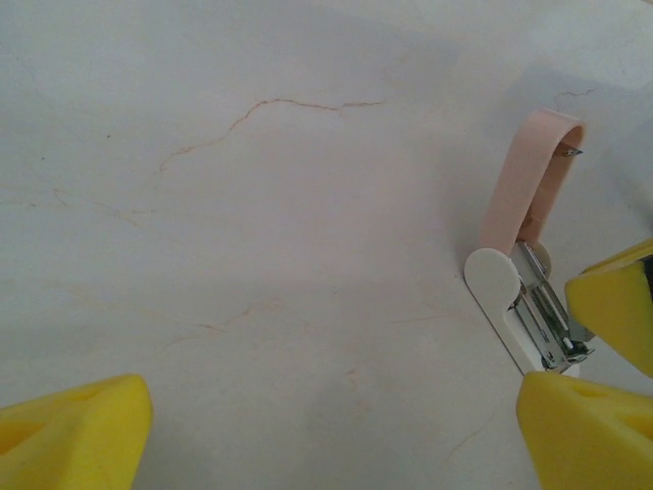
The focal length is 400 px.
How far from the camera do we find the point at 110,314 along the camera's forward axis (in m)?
0.121

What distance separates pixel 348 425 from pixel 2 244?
120 millimetres

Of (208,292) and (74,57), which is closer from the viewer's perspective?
(208,292)

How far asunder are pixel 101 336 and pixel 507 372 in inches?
5.87

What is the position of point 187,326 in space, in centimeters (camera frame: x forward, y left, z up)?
(12.7, 4.4, -2.6)

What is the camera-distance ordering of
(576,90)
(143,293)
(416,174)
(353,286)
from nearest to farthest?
(143,293) < (353,286) < (416,174) < (576,90)

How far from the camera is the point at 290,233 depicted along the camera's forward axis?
0.157 metres

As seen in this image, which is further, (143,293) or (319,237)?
(319,237)

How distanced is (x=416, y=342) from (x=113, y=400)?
0.107 metres

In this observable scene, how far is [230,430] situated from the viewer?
0.386 feet

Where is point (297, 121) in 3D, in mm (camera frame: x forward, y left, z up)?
(187, 14, 57)

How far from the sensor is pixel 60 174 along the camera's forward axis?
0.446 feet

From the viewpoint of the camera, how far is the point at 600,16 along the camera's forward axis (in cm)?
42.0

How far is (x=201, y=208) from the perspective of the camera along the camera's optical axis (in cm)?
14.9

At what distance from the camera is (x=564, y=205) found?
233 millimetres

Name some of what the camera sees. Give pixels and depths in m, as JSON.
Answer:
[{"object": "metal magazine", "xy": [546, 316], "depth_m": 0.159}, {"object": "stapler", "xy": [500, 296], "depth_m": 0.162}]

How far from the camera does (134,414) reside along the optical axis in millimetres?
88

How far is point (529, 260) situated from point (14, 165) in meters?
0.193
